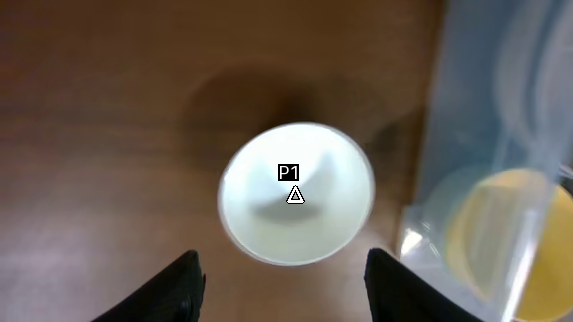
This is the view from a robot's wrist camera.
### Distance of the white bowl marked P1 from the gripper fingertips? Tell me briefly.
About 0.176 meters from the white bowl marked P1.

